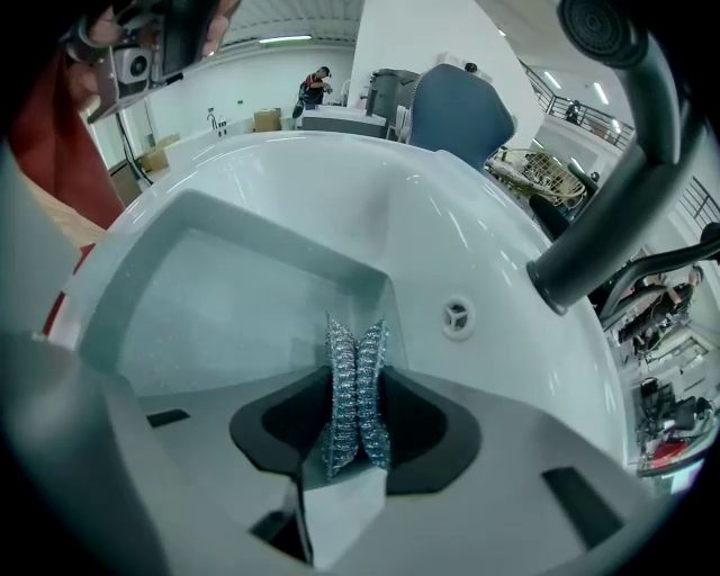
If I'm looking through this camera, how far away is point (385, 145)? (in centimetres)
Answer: about 21.8 centimetres
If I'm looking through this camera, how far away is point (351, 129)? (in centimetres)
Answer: about 64.8 centimetres
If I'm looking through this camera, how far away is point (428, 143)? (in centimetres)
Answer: about 55.8 centimetres
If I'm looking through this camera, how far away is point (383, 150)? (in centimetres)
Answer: about 20.5 centimetres
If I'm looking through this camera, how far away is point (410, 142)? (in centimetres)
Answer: about 55.9 centimetres
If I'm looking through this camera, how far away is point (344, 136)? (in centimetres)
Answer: about 21.2 centimetres
